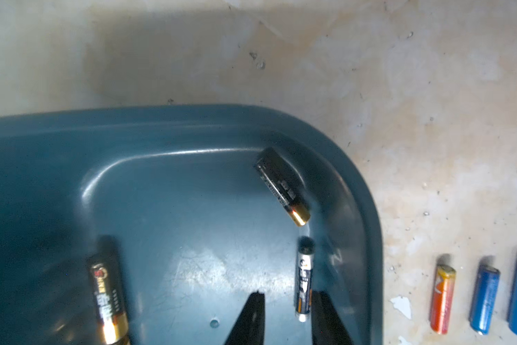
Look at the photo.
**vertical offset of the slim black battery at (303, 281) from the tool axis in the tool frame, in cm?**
down by 4 centimeters

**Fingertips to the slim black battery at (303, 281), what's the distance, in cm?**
approximately 6 centimeters

